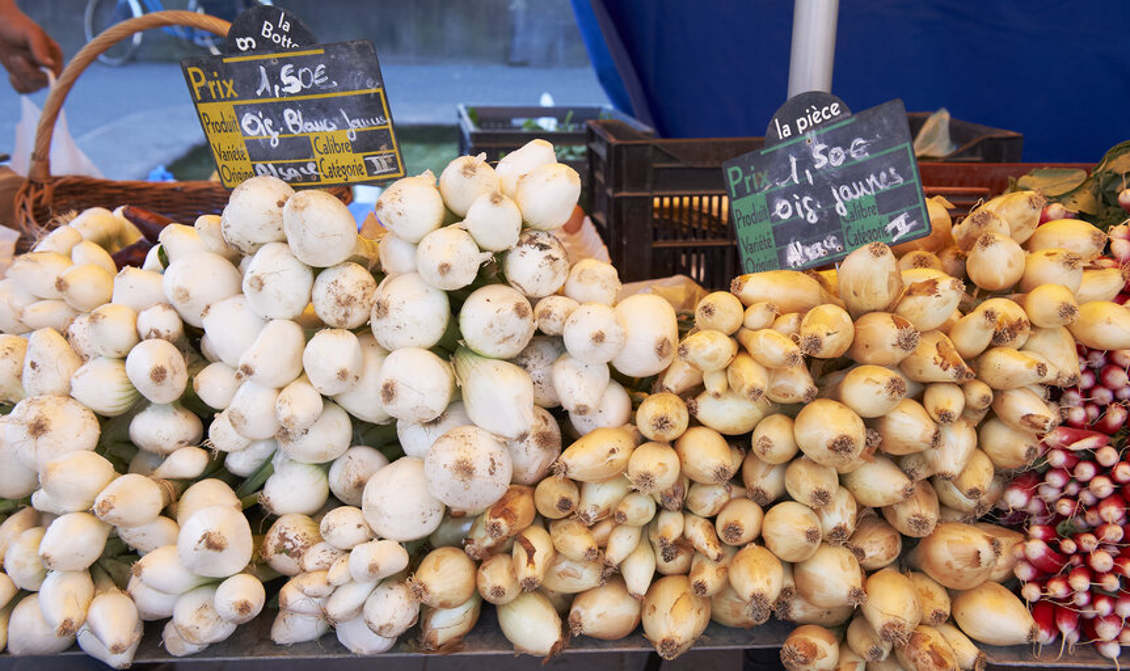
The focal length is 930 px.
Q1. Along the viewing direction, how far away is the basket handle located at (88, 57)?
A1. 112.0 centimeters

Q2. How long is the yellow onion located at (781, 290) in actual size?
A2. 9.2 centimeters

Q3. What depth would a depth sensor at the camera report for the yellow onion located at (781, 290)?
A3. 78.6 centimeters

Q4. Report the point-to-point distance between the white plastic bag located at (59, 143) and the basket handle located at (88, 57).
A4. 33.2 centimeters

